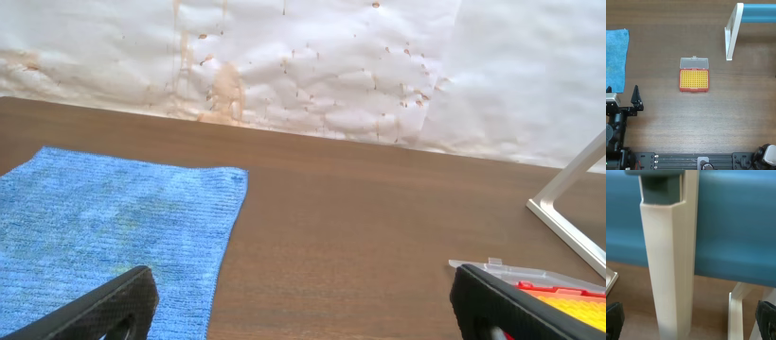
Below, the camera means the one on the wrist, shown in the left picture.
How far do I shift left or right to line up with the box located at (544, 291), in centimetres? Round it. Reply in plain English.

With respect to the gripper tips, the lateral displacement of the box located at (544, 291) is 21 centimetres to the right.

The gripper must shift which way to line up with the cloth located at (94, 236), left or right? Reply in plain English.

In this image, the cloth located at (94, 236) sits on the gripper's left.

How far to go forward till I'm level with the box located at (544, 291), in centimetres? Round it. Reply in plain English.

Looking down the gripper's axis, the fingertips are behind the box located at (544, 291) by 13 centimetres.

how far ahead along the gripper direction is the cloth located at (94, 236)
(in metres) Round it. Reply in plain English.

Measured along the approach axis, the fingertips are short of the cloth located at (94, 236) by 0.17 metres.

